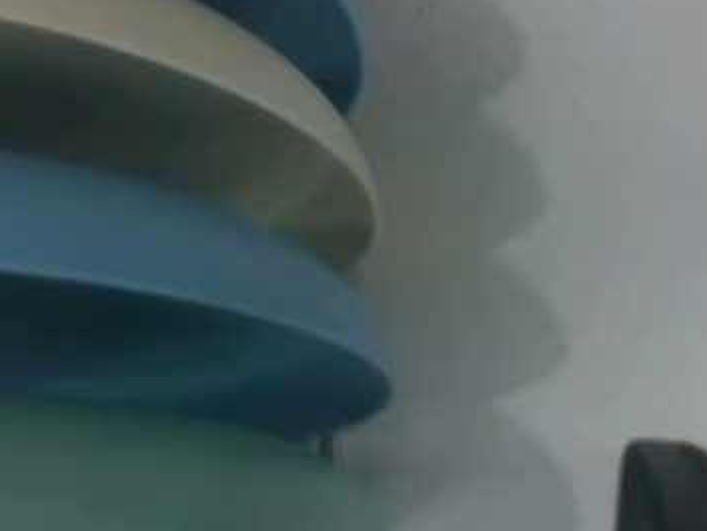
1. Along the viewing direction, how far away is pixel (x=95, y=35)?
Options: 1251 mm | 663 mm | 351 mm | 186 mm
186 mm
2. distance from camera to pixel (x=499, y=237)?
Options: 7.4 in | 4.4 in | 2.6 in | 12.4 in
12.4 in
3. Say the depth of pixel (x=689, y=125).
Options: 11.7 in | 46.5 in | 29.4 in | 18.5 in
11.7 in
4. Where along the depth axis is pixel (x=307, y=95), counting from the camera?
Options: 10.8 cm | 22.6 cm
22.6 cm
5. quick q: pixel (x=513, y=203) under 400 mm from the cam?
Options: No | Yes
Yes
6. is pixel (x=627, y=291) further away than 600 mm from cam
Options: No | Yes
No
